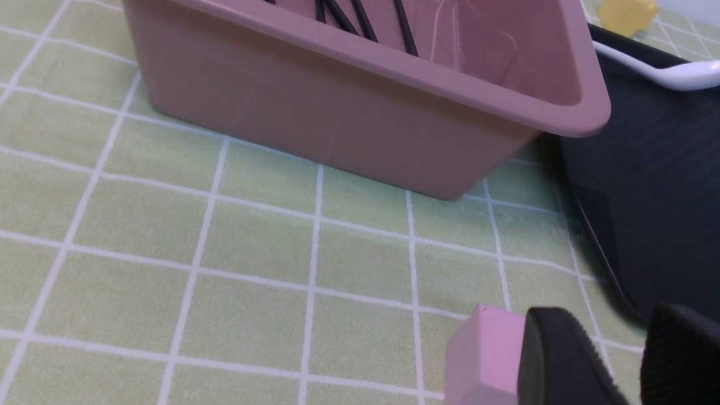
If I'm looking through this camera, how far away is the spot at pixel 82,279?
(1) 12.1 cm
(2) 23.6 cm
2
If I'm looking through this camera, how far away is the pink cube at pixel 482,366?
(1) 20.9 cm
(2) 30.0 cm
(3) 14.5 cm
1
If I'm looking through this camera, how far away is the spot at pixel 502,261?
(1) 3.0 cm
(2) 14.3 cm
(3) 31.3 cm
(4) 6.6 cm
3
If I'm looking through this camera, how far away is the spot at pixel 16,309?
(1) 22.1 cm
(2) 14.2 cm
1
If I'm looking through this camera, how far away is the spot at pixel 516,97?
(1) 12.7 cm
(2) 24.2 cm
2
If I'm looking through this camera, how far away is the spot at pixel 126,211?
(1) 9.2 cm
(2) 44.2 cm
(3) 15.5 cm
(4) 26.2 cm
4
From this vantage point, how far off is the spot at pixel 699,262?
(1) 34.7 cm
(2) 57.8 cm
1
